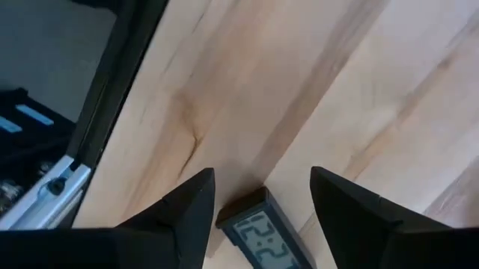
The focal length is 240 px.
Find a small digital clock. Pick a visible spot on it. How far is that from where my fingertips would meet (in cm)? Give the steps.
Where the fingertips would meet: pixel (267, 176), depth: about 10.9 cm
Small digital clock: pixel (257, 238), depth: about 14.2 cm
Forward = object depth - fingertip depth = 14.2 - 10.9 = 3.3 cm
Right of the fingertips: about -0.2 cm
Down from the fingertips: about 4.2 cm
Total distance = sqrt(forward^2 + right^2 + down^2) = sqrt(3.3^2 + (-0.2)^2 + 4.2^2) = 5.3 cm
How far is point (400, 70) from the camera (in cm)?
12.1
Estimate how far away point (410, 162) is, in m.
0.132
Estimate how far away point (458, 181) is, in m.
0.132
